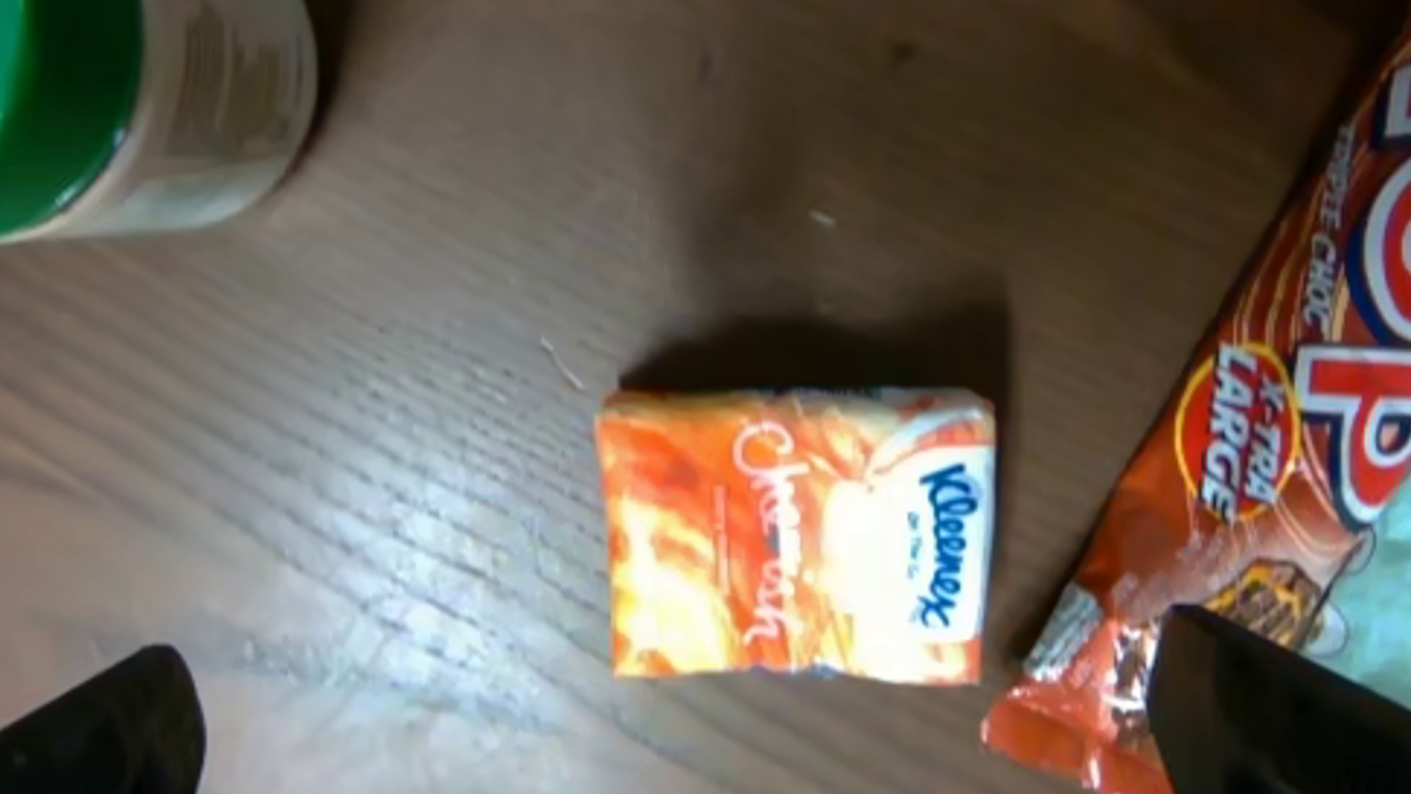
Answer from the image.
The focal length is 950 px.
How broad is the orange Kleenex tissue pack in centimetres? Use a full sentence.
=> The real width of the orange Kleenex tissue pack is roughly 6.8 centimetres.
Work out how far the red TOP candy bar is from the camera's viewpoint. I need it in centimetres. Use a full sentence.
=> The camera is separated from the red TOP candy bar by 15.8 centimetres.
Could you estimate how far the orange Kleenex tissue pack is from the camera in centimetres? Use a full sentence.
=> Measured from the camera, the orange Kleenex tissue pack is 16.9 centimetres away.
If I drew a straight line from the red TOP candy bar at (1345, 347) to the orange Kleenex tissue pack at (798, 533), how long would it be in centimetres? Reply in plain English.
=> Straight-line distance, the red TOP candy bar to the orange Kleenex tissue pack: 9.8 centimetres.
